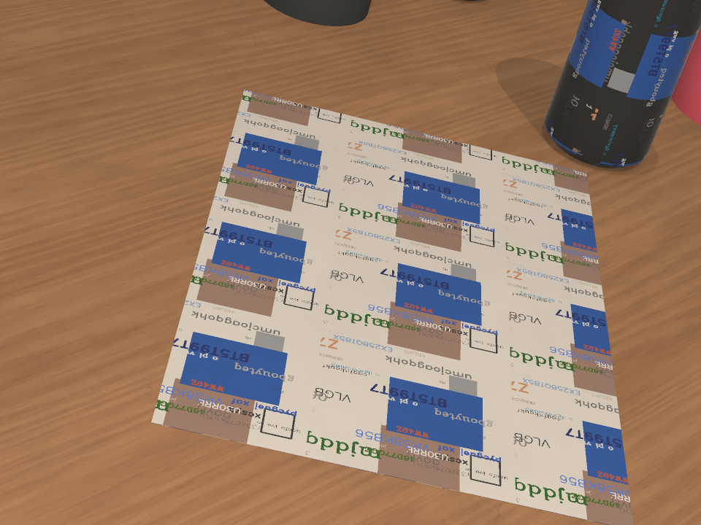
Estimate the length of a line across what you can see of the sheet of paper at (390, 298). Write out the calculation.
True size ≈ 20.9 cm
Edges: (198, 256), (610, 348)
Apparent size = √((610 - 198)² + (348 - 256)²) = 422 px
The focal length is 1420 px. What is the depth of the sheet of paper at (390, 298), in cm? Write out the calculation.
Depth = focal length · true size / apparent size = 1420 · 20.9 / 422 = 70.3 cm
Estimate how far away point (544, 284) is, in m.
0.741
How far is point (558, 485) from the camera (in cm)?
61.6
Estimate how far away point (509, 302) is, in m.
0.720
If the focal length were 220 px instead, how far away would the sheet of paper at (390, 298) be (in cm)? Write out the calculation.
Depth = focal length · true size / apparent size = 220 · 20.9 / 422 = 10.9 cm
